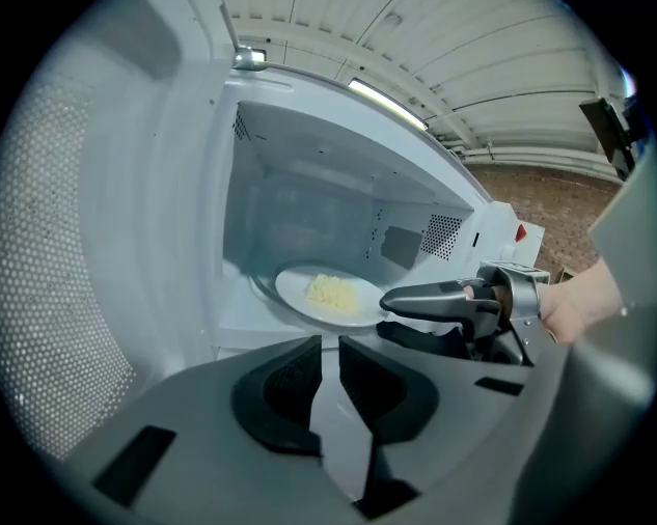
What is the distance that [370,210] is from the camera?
392 millimetres

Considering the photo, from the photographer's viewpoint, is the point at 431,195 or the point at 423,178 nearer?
the point at 423,178

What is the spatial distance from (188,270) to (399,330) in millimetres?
183

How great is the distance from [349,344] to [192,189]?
131mm

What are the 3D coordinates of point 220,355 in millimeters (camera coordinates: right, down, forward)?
(-113, 97, 130)

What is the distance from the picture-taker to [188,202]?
0.221 feet

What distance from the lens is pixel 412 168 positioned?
4.81 inches

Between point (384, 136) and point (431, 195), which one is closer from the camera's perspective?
point (384, 136)

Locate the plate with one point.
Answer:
(330, 297)

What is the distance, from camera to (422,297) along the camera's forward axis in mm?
125

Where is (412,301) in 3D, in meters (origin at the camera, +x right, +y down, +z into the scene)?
(0.075, 0.035, 0.128)

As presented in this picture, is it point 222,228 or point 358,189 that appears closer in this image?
point 222,228

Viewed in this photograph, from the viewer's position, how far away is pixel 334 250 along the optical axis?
16.06 inches

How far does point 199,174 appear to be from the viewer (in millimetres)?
68

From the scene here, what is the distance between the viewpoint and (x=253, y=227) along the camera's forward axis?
0.31m

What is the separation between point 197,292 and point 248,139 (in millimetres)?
141

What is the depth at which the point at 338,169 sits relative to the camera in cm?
26.5

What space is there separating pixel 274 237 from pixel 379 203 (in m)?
0.27
